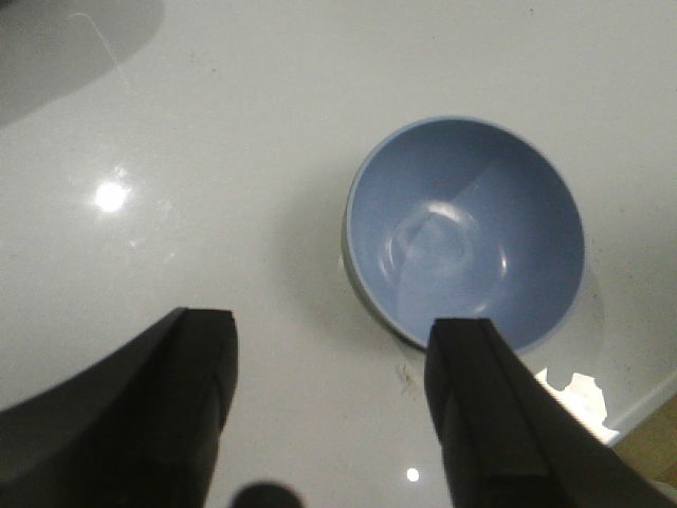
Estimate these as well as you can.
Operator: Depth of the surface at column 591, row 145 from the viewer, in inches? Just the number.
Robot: 14.5
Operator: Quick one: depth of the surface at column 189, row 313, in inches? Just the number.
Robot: 4.4
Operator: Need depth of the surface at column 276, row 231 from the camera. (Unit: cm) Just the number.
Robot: 34.5
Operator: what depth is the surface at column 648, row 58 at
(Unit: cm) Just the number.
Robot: 38.9
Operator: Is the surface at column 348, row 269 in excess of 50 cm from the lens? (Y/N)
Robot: N
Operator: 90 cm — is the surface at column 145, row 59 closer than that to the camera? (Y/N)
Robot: Y
